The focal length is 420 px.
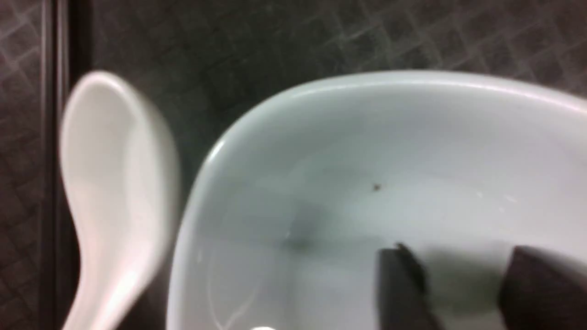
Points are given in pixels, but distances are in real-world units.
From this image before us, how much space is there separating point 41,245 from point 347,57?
4.63 inches

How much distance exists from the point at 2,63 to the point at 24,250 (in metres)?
0.062

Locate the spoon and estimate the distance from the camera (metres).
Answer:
(114,183), 0.131 metres

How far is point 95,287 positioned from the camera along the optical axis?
0.137 meters

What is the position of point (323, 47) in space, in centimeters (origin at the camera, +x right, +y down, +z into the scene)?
(0.6, -3.6, 12.1)

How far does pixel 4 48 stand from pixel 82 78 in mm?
28

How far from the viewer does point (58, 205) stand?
13.8 cm

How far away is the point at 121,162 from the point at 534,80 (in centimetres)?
12.4

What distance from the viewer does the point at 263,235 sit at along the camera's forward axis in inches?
5.10

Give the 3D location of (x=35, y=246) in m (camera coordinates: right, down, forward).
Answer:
(-0.090, 0.025, 0.141)

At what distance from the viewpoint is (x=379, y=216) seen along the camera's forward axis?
0.413 feet

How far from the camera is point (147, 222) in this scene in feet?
0.430

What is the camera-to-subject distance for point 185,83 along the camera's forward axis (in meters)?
0.127

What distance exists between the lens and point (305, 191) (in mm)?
126

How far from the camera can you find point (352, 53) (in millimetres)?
120
